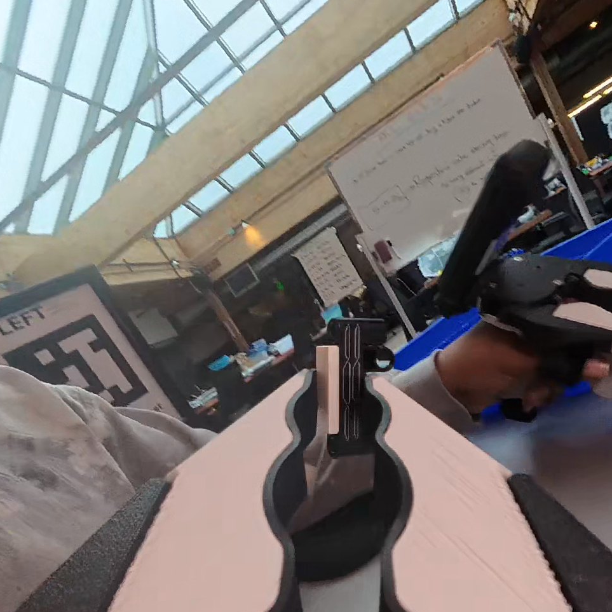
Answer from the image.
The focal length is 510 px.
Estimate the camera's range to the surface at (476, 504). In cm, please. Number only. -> 8.1
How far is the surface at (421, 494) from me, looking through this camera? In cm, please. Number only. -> 8.5
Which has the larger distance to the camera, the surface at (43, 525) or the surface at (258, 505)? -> surface at (43, 525)
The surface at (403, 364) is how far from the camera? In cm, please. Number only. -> 60.4
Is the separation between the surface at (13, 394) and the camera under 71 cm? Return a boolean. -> true
